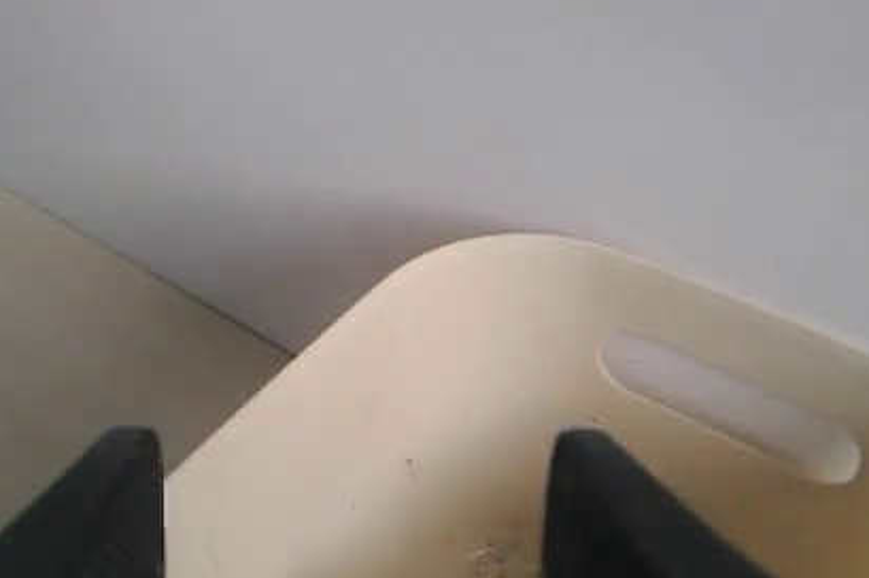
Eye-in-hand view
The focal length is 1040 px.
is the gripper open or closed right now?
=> it's open
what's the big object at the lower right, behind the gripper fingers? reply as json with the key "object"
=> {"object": "cream-colored bin with a slot handle"}
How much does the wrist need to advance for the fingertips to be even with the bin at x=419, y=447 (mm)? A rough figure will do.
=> 193
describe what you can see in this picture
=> a cream-colored bin with rounded corners and a slot handle sits against a plain pale grey wall, with a beige surface off to the left. there are a few dark specks and bits of debris inside the bin. two dark gripper fingers poke in from the bottom edge.
